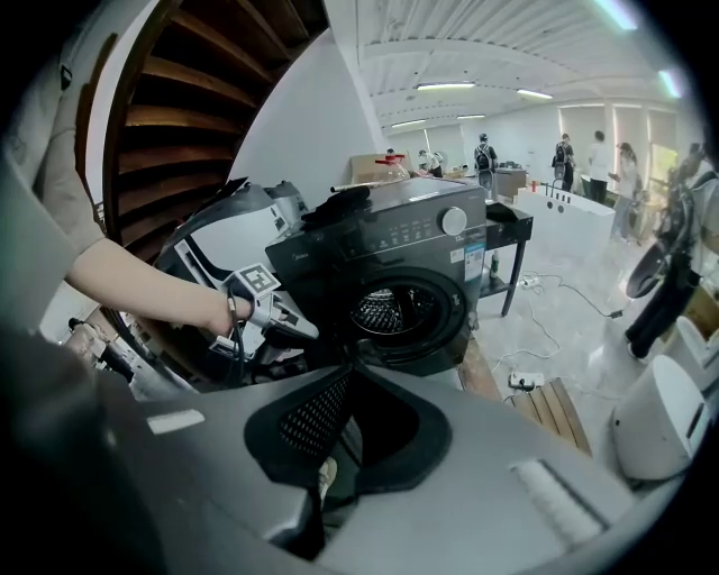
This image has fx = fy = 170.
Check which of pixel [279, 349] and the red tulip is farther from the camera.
red tulip not found
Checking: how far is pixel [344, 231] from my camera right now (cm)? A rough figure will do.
38 centimetres
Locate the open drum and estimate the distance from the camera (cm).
[388, 312], 93 centimetres
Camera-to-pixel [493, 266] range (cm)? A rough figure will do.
103 centimetres
